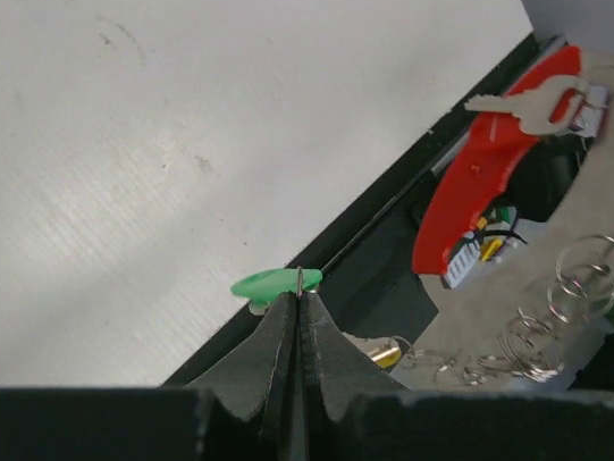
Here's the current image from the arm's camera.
Query: If you measured from the camera, would point (255, 63) or point (527, 405) be closer?
Result: point (527, 405)
Query: Which is closest to the camera between point (68, 286) and point (257, 353)?
Result: point (257, 353)
Query: Estimate the distance that separates point (190, 33) and point (257, 353).
Result: 370 mm
Query: Between point (254, 384) and point (68, 286), how far is it?
Result: 320 mm
